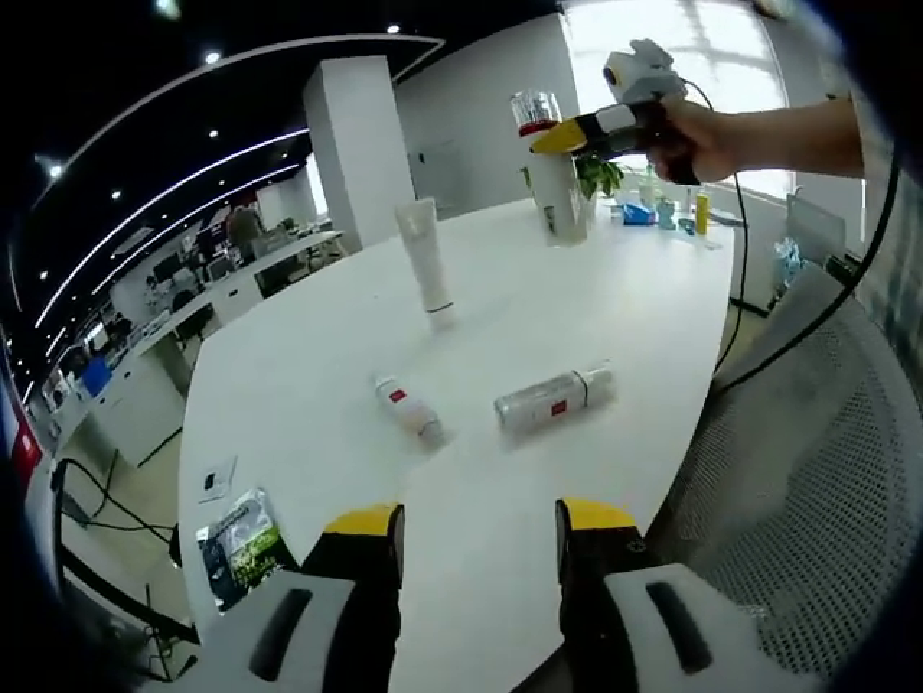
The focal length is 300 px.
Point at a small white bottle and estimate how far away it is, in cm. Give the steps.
Position in the image: (524, 410)
Edges: (549, 380), (562, 416)
Apparent size = √((562 − 549)² + (416 − 380)²) = 38 px
True size ≈ 3.5 cm
Distance = focal length × true size ÷ apparent size = 300 × 3.5 ÷ 38 = 27.6 cm
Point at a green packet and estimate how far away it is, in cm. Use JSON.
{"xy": [245, 545], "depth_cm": 18.7}
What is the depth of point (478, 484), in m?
0.230
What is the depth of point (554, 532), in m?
0.185
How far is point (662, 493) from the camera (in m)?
0.185
